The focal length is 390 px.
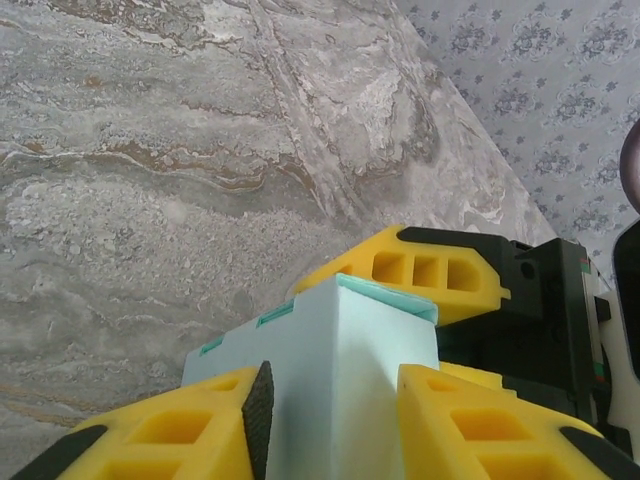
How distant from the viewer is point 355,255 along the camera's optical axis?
0.419 feet

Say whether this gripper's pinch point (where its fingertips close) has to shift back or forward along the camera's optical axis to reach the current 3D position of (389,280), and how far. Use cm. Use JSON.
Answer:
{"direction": "forward", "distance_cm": 3.5}

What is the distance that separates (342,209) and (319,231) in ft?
0.107

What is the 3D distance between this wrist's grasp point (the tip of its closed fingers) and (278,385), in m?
0.016

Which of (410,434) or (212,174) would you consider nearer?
(410,434)

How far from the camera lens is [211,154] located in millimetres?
218

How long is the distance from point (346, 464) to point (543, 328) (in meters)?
0.085

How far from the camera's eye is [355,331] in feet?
0.307

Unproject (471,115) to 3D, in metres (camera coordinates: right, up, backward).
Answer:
(0.204, 0.174, -0.543)

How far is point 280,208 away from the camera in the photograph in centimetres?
23.7

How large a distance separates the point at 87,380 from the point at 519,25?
620mm

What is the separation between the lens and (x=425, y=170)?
1.254 ft

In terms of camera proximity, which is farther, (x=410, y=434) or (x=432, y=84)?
(x=432, y=84)

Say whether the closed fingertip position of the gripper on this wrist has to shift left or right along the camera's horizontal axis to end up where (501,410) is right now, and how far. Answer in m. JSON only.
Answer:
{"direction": "right", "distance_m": 0.030}

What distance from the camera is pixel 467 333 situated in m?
0.150

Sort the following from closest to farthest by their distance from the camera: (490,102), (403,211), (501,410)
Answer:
(501,410), (403,211), (490,102)

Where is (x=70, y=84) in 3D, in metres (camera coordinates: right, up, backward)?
(-0.118, 0.072, -0.180)

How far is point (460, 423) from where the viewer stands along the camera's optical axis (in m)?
0.069

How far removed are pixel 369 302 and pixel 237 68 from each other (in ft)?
0.722

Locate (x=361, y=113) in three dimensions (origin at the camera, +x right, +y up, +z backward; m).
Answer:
(0.032, 0.112, -0.346)

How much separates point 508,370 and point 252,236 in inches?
5.44

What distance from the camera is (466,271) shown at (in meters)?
0.129

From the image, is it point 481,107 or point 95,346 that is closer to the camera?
point 95,346

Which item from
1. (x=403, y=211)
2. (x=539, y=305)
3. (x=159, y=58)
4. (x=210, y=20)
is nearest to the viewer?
(x=539, y=305)

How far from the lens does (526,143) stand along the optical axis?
1.934 ft

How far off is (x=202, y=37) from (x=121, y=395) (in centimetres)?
21.6

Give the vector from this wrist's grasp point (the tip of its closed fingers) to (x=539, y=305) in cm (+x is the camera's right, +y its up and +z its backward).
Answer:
(7.0, 1.4, -3.6)
